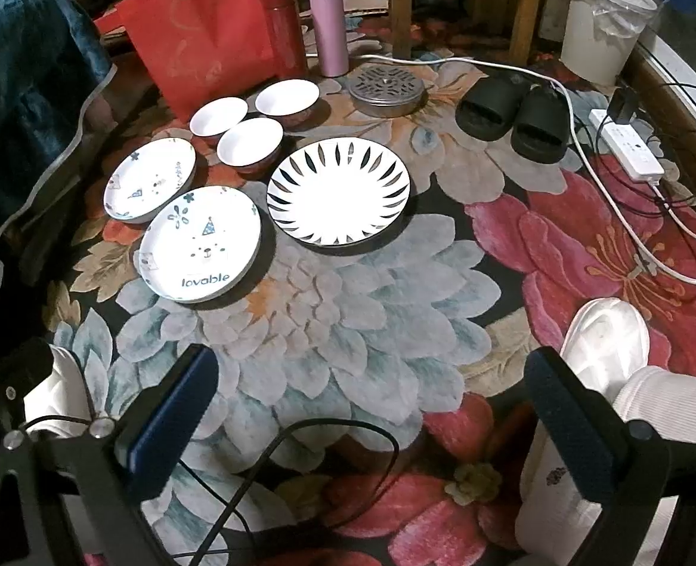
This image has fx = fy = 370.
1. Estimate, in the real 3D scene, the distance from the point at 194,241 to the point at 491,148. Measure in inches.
19.2 inches
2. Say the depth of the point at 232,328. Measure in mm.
435 millimeters
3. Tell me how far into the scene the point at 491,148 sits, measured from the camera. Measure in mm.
539 millimeters
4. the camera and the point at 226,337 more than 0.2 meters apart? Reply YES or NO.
YES
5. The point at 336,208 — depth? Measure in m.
0.504 meters
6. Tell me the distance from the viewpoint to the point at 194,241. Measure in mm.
493 millimeters
